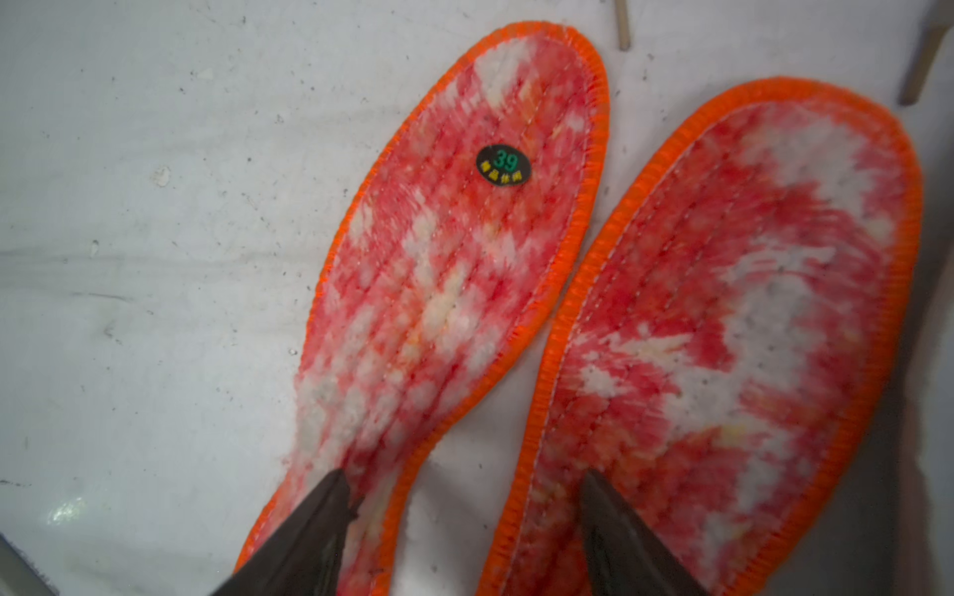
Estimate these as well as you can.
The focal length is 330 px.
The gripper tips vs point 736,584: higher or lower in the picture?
higher
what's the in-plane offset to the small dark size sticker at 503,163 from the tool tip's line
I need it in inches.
right: 0.5 / up: 3.0
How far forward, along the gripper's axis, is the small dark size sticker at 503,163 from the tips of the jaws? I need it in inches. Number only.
2.0
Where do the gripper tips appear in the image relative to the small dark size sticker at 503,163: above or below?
below
